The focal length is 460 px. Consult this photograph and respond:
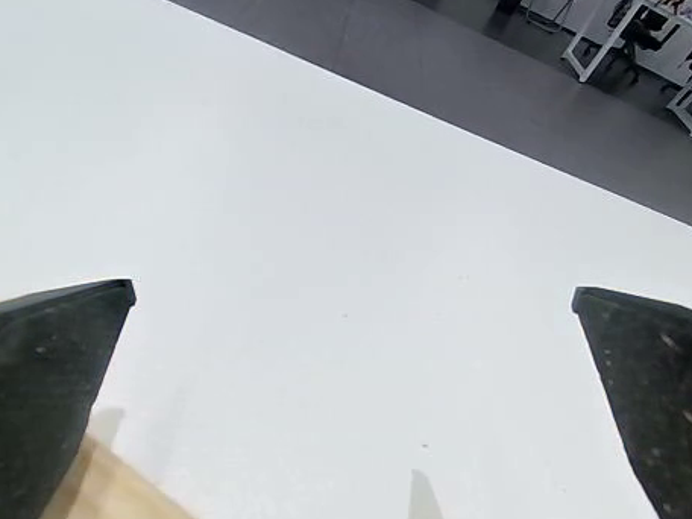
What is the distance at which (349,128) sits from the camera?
29.2 cm

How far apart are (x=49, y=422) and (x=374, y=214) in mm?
183

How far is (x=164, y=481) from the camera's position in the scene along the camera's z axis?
0.12 metres

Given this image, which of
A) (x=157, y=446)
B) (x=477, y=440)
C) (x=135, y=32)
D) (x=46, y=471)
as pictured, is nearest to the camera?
(x=46, y=471)

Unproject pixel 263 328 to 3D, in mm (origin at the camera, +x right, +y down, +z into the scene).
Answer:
(-29, 25, 164)

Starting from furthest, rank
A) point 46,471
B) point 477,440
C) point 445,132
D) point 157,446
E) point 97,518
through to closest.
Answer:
1. point 445,132
2. point 477,440
3. point 157,446
4. point 97,518
5. point 46,471

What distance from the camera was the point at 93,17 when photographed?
264mm

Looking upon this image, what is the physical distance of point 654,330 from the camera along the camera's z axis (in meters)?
0.07

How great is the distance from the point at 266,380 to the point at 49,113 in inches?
5.85

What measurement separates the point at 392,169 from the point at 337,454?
0.594ft

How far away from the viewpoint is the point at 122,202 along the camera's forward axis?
180 mm

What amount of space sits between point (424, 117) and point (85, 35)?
0.734ft

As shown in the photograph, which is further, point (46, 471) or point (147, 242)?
point (147, 242)

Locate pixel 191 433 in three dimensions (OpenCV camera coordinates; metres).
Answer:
(-0.043, 0.049, 0.130)

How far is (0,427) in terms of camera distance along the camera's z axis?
0.06 meters

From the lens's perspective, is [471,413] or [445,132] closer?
[471,413]

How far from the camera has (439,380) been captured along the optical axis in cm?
17.9

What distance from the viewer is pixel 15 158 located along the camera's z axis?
175 millimetres

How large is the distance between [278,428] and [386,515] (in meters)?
0.04

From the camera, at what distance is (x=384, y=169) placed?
0.902ft

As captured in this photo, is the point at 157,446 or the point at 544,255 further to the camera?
the point at 544,255

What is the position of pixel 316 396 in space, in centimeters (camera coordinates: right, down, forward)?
(-1.0, 4.6, 15.3)
